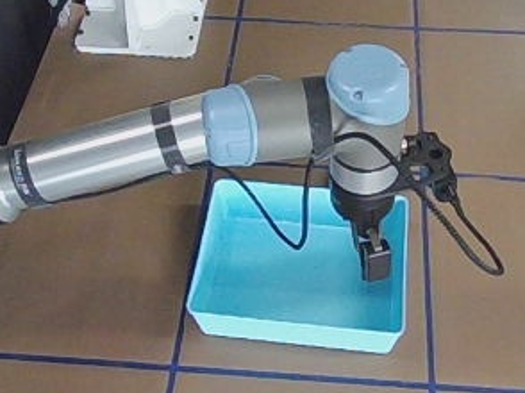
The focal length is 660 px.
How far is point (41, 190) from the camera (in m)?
0.732
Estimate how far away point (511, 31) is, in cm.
145.8
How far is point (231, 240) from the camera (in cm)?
113.8
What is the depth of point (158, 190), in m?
1.215
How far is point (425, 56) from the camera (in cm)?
141.6
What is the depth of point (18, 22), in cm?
152.5
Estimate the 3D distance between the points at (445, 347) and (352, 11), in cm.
80.4
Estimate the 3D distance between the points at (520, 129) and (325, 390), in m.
0.651
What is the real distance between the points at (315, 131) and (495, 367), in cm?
60.9
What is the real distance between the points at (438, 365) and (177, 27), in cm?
89.2
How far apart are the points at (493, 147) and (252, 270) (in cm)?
52.9
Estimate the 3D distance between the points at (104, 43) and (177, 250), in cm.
53.9
